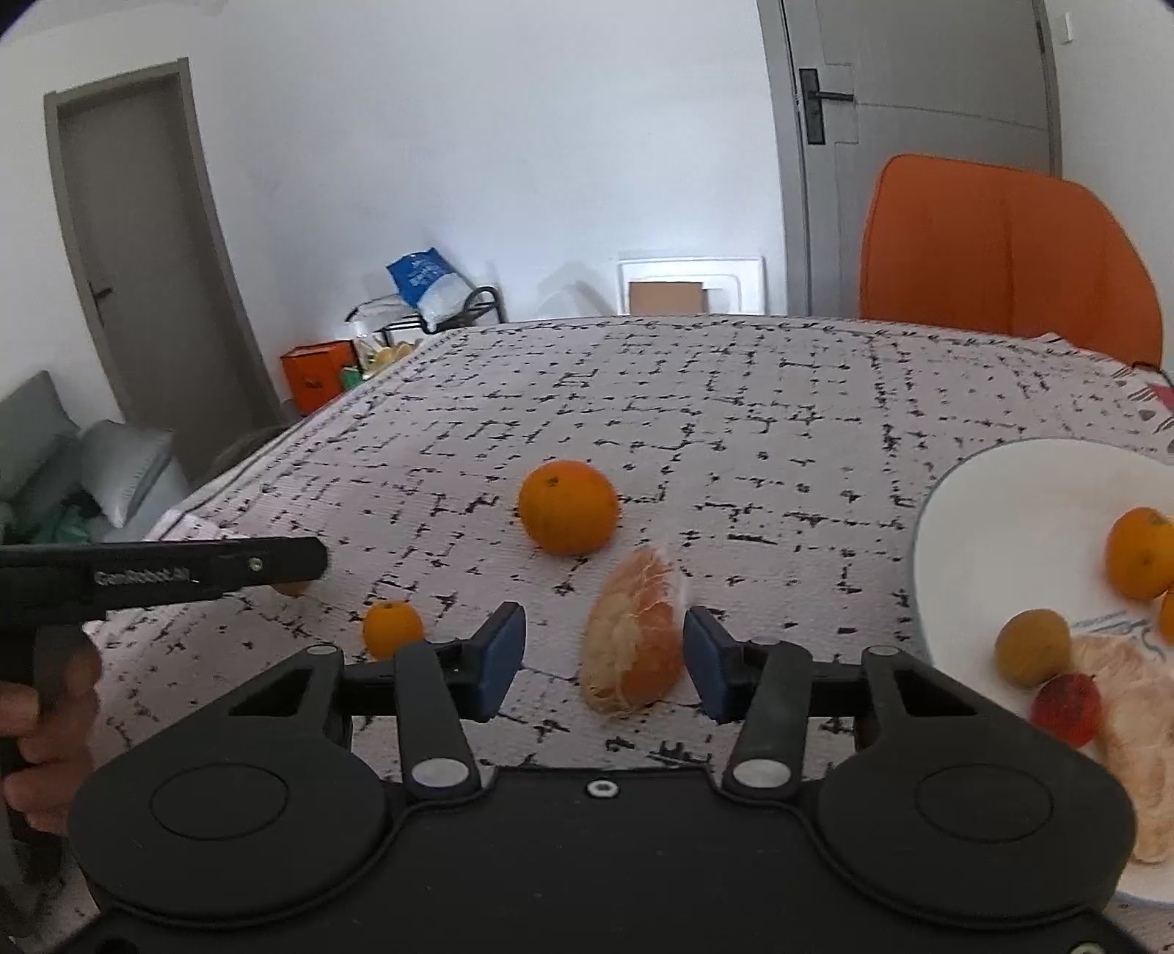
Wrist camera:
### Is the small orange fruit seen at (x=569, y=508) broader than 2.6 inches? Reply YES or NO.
NO

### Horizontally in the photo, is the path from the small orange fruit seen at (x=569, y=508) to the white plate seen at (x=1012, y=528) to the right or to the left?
right

